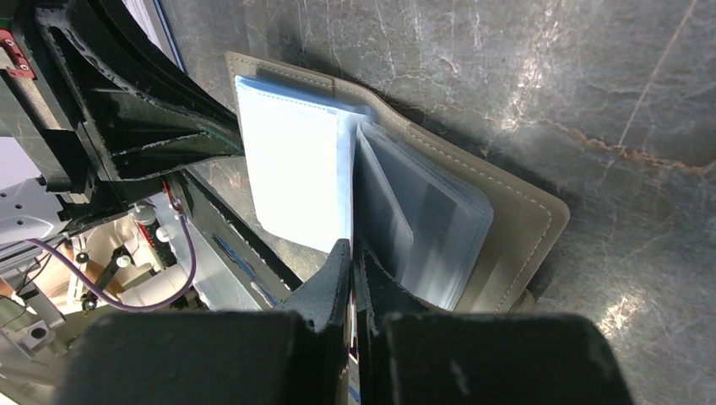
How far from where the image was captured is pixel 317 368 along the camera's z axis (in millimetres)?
48

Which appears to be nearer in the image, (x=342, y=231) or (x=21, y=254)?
(x=342, y=231)

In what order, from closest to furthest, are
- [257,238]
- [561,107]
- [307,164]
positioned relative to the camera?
[561,107] → [307,164] → [257,238]

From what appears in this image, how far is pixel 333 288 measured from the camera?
0.091 m

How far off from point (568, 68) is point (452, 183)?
0.161 ft

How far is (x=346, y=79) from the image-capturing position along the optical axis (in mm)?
152

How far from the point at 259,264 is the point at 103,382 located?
0.368 m

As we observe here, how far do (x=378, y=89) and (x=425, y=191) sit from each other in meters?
0.044

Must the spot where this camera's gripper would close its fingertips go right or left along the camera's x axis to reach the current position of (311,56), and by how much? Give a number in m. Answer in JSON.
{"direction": "left", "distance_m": 0.019}

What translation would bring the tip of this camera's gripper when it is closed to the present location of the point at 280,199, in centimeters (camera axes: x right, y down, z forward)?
(-3.9, -1.9, 4.6)

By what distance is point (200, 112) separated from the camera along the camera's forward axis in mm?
194

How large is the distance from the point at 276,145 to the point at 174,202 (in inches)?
18.11

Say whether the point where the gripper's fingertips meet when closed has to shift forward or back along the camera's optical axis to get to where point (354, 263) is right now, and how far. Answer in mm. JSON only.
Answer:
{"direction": "back", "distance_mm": 34}

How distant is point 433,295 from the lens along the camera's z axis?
0.153m

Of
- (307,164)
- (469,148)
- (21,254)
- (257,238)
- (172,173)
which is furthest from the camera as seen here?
(21,254)

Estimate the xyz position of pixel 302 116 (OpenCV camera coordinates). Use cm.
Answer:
(-2.3, -3.8, 15.6)

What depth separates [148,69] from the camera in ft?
0.571

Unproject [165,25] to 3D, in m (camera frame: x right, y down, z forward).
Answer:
(-0.148, -0.139, 0.281)

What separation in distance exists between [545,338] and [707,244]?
0.083 meters

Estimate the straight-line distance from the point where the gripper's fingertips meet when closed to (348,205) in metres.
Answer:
0.027

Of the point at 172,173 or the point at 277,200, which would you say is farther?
the point at 172,173

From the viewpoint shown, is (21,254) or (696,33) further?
(21,254)

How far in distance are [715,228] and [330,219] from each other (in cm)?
14.1

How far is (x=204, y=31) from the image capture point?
0.237 m

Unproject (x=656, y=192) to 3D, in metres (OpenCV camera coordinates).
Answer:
(0.072, -0.003, 0.087)

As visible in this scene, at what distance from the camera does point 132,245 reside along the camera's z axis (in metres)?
1.388

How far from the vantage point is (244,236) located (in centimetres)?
39.1
